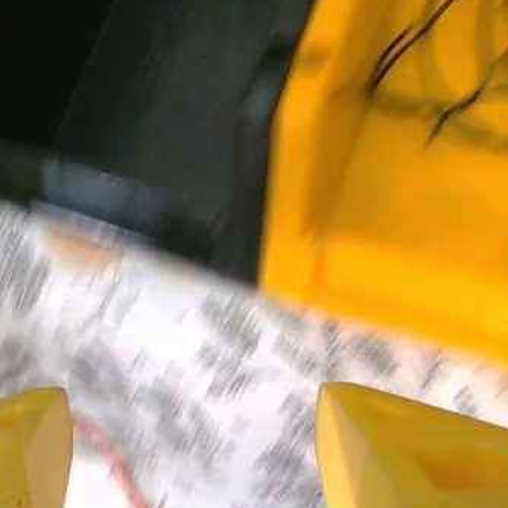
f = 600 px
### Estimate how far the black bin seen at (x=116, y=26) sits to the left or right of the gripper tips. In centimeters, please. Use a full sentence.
Laterally, the black bin seen at (x=116, y=26) lies away from the gripper tips by 3.1 cm to the left.

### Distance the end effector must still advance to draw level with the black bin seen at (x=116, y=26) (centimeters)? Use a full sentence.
Along the gripper's pointing direction, the black bin seen at (x=116, y=26) lies ahead of the fingertips by 20.1 cm.

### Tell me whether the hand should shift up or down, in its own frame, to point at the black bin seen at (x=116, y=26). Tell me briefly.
It's up in the gripper's frame.

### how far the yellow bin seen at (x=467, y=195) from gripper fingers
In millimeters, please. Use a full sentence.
Measured from the fingertips, the yellow bin seen at (x=467, y=195) is 149 mm away.

